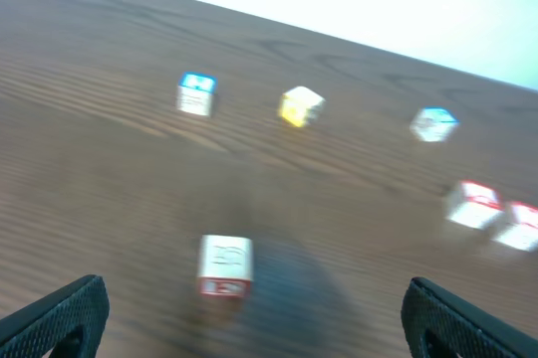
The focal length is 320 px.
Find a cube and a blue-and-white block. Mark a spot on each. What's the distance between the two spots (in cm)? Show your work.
Cube: at (197, 85), depth ≈ 32.3 cm
Blue-and-white block: at (434, 123), depth ≈ 37.7 cm
Gap across the image ≈ 27.0 cm
Depth gap = 37.7 - 32.3 = 5.4 cm
Total distance = √(gap across the image² + depth gap²) = √(27.0² + 5.4²) = 27.5 cm
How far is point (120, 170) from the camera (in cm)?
27.5
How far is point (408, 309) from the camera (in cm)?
9.3
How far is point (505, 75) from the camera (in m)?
0.593
